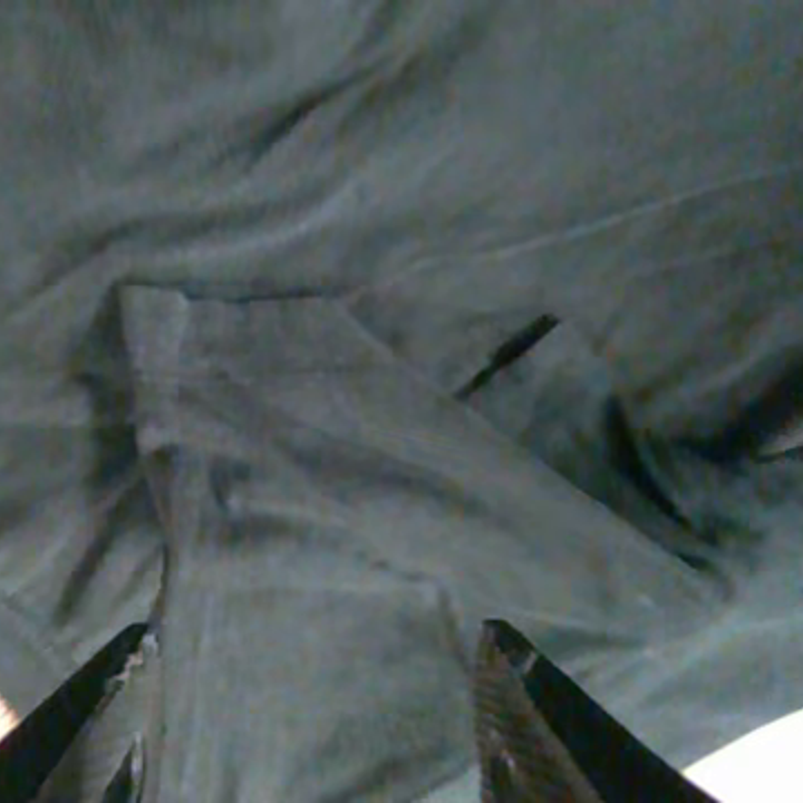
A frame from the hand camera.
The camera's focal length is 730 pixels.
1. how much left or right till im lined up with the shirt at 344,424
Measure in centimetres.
right by 0.6 centimeters
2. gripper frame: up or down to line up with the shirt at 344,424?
down
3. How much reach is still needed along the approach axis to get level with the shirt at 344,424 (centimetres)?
12.3 centimeters
